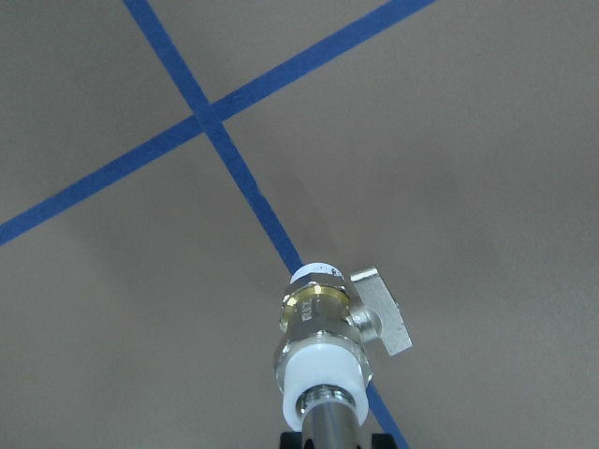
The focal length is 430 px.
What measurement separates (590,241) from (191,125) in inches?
8.70

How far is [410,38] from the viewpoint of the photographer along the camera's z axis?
20.0 cm

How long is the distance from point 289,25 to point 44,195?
158 mm

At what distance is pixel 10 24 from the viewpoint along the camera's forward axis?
202 mm

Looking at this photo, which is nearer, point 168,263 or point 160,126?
point 160,126

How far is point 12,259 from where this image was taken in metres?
0.249

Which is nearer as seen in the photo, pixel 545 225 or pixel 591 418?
pixel 545 225

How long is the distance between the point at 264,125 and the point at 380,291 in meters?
0.099

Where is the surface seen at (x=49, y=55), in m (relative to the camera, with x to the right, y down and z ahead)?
(-0.120, -0.080, 0.207)

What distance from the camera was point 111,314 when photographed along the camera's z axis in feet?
0.855

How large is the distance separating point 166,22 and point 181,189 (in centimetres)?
8.1

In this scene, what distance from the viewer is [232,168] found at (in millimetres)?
226

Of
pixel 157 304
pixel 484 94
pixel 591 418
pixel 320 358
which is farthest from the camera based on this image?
pixel 591 418

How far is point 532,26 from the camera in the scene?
196mm

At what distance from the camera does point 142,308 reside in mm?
258

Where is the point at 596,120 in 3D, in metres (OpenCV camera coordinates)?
(0.145, -0.050, 0.210)

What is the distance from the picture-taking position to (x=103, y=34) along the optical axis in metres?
0.203
